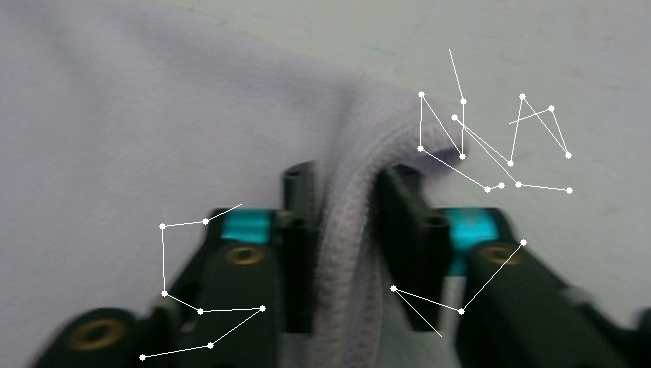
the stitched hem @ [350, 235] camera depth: 86 millimetres
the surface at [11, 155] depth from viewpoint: 133 millimetres
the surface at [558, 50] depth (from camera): 141 millimetres
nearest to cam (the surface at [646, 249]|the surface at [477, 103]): the surface at [646, 249]
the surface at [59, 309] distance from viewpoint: 105 millimetres
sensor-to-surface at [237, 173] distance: 123 millimetres
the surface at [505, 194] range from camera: 114 millimetres
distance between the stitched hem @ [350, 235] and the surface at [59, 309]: 87 millimetres
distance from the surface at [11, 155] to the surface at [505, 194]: 168 millimetres
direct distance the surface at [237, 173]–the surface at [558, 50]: 122 millimetres
